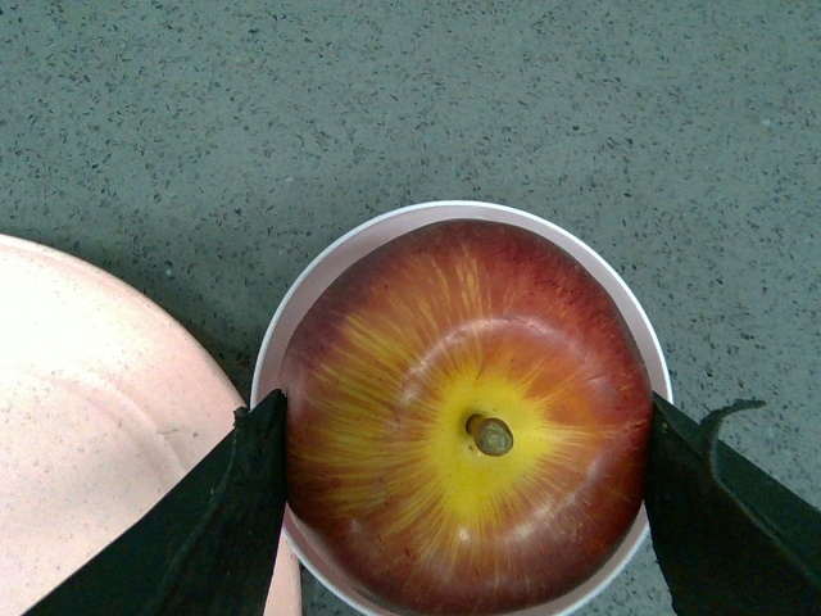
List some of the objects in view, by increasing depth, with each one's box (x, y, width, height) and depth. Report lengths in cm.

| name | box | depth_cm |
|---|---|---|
| white bowl | [251, 200, 421, 416] | 15.2 |
| pink plate | [0, 235, 301, 381] | 16.4 |

